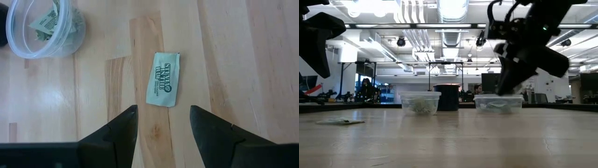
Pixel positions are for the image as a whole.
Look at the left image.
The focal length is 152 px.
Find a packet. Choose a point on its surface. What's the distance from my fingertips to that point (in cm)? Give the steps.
Where the fingertips would meet: pixel (164, 111), depth ≈ 11.0 cm
Packet: pixel (162, 86), depth ≈ 17.4 cm
Ahead = object depth - fingertip depth = 17.4 - 11.0 = 6.4 cm
Right of the fingertips ≈ 0.4 cm
Down from the fingertips ≈ -1.8 cm
Distance = sqrt(ahead^2 + right^2 + down^2) = sqrt(6.4^2 + 0.4^2 + (-1.8)^2) = 6.7 cm
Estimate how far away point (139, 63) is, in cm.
19.1
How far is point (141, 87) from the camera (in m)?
0.19
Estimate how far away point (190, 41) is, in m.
0.17
